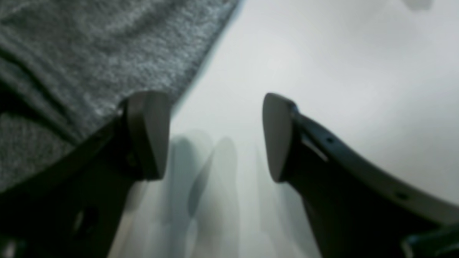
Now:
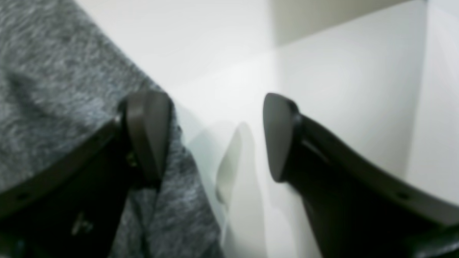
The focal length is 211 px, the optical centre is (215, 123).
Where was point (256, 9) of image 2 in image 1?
out of view
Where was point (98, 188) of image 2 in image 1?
on the gripper
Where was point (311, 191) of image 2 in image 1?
on the gripper
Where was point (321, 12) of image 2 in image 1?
out of view
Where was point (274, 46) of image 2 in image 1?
out of view
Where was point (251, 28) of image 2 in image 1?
out of view
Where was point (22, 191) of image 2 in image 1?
on the gripper
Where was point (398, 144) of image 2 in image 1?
out of view
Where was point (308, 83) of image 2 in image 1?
out of view
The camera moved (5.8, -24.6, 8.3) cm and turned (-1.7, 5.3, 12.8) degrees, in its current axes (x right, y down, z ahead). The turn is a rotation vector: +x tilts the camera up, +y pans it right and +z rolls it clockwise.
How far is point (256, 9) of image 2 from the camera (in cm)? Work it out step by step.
In image 1: out of view, so can't triangulate
Depth ~ 14.9 cm
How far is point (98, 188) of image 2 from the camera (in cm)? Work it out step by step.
In image 1: it moves with the camera, so can't triangulate
Depth ~ 6.9 cm
